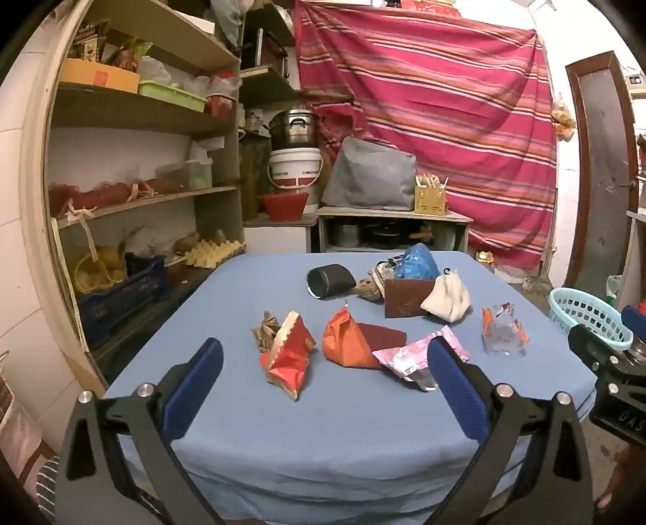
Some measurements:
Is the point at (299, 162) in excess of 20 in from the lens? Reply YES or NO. YES.
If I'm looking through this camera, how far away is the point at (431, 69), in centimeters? 106.4 cm.
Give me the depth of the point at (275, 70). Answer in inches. 35.1 in.
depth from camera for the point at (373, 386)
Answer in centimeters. 25.8 cm.
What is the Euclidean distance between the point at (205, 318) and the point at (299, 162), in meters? 1.058 m.
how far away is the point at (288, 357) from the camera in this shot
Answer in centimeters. 25.4 cm.
